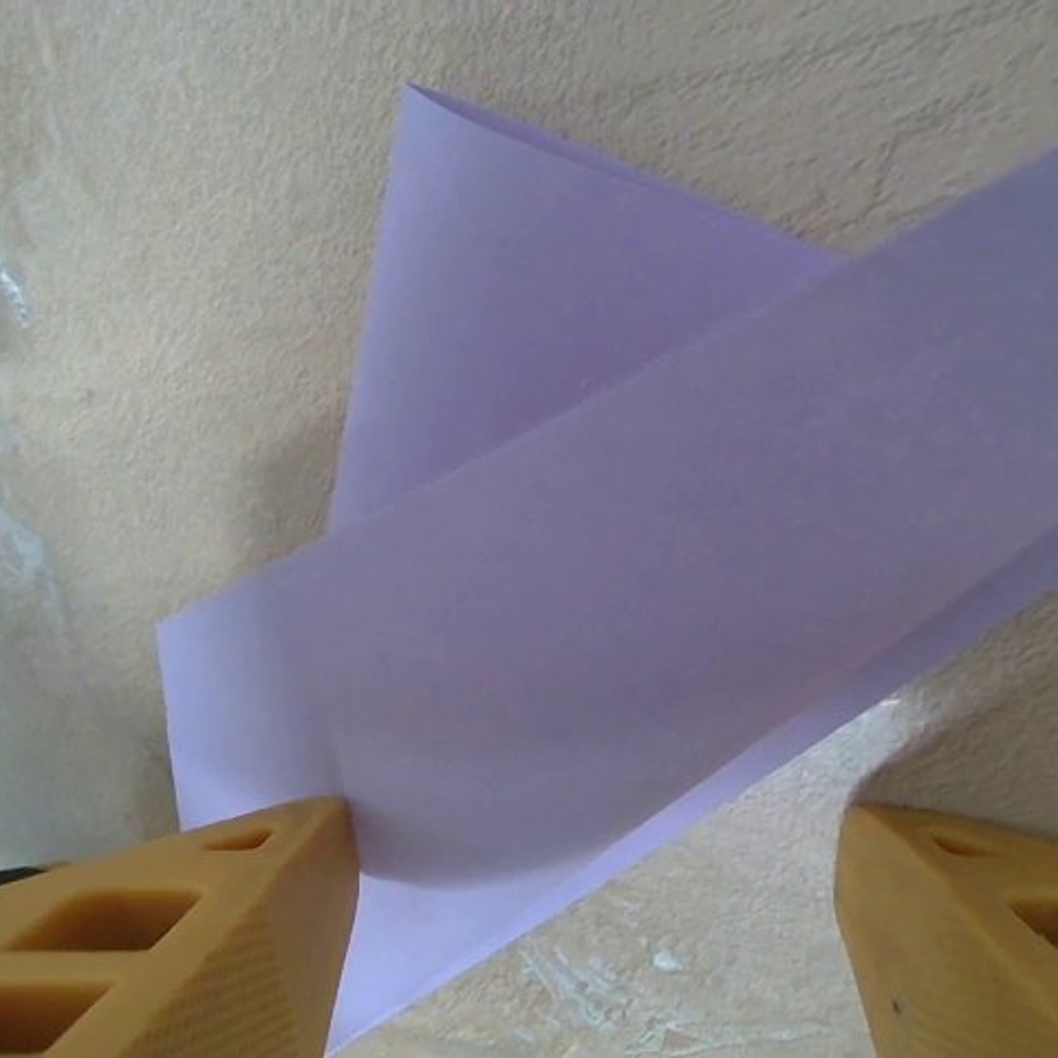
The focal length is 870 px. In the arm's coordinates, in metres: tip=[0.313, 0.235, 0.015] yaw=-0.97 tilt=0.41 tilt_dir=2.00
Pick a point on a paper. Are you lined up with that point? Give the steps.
Paper: at (691, 479)
Going straight down, the gripper lands at: (607, 836)
Gap right in the picture ≈ 0.007 m
Gap up in the picture ≈ 0.042 m
Picture right, in the arm's axes = (cos(yaw), sin(yaw)) = (cos(-0.97), sin(-0.97)) = (0.565, -0.825)
Picture up, in the arm's axes = (-sin(yaw), cos(yaw)) = (0.825, 0.565)
Move = gap right × picture right + gap up × picture up = 0.007 × (0.565, -0.825) + 0.042 × (0.825, 0.565) = (0.039, 0.018) m
Goal = tip + move = (0.313, 0.235) + (0.039, 0.018) = (0.352, 0.253) m
Distance to move = √(0.039² + 0.018²) = 0.043 m
Lined up (within 0.02 m)? 0.043 ≥ 0.02, so no
